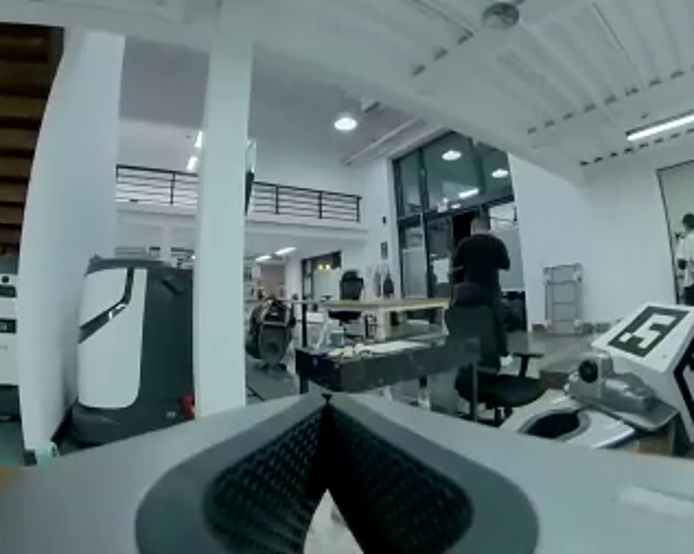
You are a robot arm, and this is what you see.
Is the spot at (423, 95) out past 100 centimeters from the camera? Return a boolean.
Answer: True
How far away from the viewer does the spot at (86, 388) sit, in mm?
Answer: Estimated at 1443 millimeters.
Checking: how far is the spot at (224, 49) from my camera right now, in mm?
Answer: Roughly 1456 millimeters from the viewpoint.
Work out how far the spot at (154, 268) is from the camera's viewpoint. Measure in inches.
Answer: Its depth is about 64.6 inches.
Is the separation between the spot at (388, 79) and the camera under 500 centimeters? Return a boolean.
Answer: True
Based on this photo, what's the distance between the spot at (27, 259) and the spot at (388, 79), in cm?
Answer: Estimated: 250.2 centimeters.
